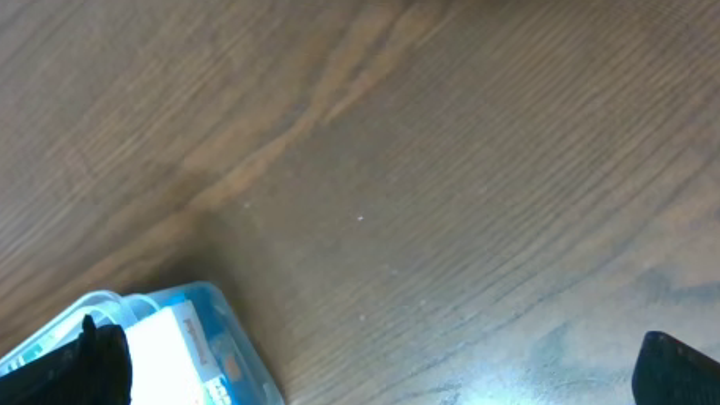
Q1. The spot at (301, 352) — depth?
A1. The range from the camera to the spot at (301, 352) is 34.0 cm.

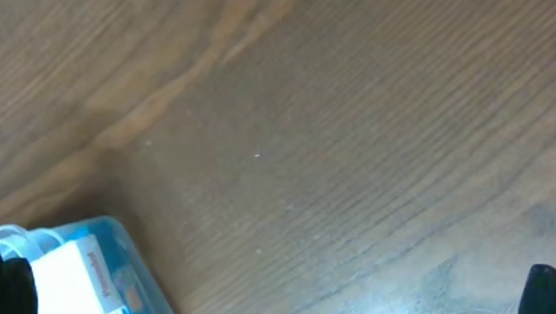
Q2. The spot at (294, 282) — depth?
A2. The range from the camera to the spot at (294, 282) is 32.2 cm.

